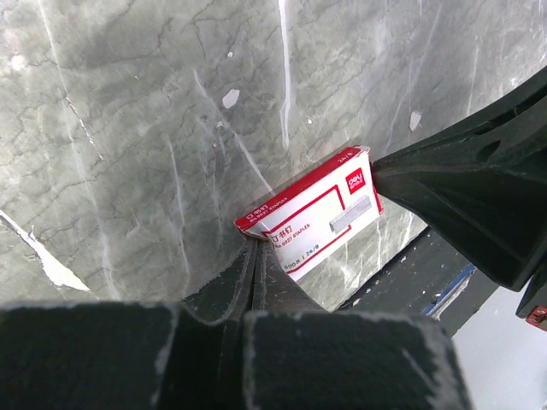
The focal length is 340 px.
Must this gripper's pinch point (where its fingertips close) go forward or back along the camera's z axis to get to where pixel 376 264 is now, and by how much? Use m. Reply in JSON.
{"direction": "forward", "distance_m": 0.052}

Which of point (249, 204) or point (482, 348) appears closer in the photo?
point (249, 204)

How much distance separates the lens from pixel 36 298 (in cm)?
11.5

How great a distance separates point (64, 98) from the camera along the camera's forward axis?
0.334 ft

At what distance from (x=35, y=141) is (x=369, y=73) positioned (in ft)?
0.45

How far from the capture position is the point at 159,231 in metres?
0.13

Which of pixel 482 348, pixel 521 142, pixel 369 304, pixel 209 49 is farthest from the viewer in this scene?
pixel 482 348

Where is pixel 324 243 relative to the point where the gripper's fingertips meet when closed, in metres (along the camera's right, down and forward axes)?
(0.030, -0.001, 0.008)

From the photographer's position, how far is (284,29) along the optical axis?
129 millimetres

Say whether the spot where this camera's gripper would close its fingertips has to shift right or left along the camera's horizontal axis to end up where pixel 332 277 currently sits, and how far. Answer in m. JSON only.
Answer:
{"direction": "right", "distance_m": 0.039}

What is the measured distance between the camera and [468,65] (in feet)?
0.61

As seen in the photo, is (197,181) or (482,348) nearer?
(197,181)

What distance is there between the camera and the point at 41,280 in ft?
0.38

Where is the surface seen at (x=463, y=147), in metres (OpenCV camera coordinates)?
(0.066, -0.021, 0.115)

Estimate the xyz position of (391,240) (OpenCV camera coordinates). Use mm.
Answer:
(71, 20, 201)

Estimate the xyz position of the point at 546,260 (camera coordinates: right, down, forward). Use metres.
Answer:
(0.092, 0.018, 0.111)

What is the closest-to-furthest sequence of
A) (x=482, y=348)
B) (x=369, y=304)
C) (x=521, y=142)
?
(x=521, y=142), (x=369, y=304), (x=482, y=348)

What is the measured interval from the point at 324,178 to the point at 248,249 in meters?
0.05

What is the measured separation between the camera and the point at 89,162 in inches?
4.34

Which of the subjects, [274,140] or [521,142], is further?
[274,140]

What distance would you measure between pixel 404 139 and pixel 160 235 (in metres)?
0.13

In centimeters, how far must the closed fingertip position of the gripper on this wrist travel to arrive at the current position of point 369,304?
9.9

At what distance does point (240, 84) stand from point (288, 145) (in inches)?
1.32

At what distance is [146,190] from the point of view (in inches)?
4.81

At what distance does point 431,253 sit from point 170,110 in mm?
190

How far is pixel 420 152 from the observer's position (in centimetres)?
13.8

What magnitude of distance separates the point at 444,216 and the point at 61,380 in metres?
0.15
